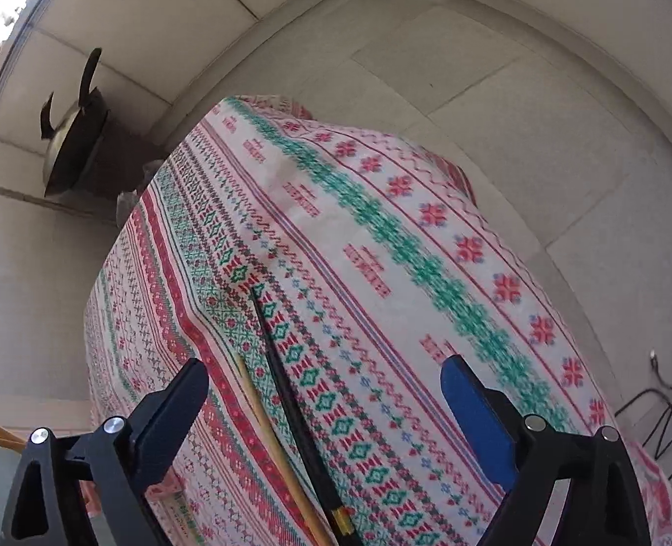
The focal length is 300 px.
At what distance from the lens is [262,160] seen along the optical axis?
21.6 centimetres

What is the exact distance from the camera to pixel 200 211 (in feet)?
0.807

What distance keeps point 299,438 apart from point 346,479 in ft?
0.125

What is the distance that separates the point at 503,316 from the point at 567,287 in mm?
288

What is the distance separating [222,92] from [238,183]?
822 mm

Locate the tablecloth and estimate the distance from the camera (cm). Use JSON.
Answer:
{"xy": [370, 268], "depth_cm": 16.9}

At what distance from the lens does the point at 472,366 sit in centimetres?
13.2

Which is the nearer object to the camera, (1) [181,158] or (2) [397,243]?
(2) [397,243]

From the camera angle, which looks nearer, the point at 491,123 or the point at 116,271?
the point at 116,271

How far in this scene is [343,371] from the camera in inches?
6.39

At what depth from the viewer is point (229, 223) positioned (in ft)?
0.725

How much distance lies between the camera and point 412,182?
0.169 metres

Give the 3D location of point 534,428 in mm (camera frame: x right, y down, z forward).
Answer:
(54, 42, 61)

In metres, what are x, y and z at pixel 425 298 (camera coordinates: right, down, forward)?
(0.046, 0.013, 0.151)

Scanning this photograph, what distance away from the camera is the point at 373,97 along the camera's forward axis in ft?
1.716

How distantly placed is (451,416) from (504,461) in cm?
7.4

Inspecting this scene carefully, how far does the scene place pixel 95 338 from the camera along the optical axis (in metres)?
0.344

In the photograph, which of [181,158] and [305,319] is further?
[181,158]
